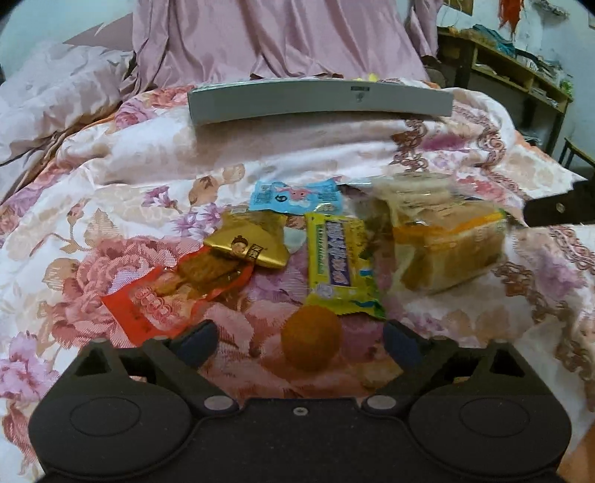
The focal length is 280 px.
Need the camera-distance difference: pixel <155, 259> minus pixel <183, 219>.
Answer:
-47 mm
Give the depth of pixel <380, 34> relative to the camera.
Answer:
796 mm
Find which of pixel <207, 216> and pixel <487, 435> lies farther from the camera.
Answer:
pixel <207, 216>
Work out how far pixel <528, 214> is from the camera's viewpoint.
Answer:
134 mm
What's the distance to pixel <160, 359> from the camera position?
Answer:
77 mm
